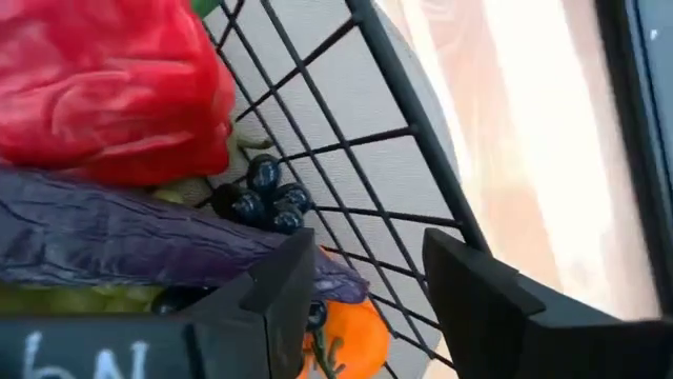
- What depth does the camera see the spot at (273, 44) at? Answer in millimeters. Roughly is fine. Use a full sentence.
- The camera sees the spot at (273, 44) at a depth of 179 mm.
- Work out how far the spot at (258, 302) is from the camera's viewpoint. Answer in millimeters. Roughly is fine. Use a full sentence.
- The spot at (258, 302) is at a depth of 61 mm.
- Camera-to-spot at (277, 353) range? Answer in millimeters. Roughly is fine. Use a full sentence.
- The z-distance from the camera to the spot at (277, 353) is 66 mm.
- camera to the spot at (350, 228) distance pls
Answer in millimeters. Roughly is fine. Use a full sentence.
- The spot at (350, 228) lies at roughly 203 mm from the camera.
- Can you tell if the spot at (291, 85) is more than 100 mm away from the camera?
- yes
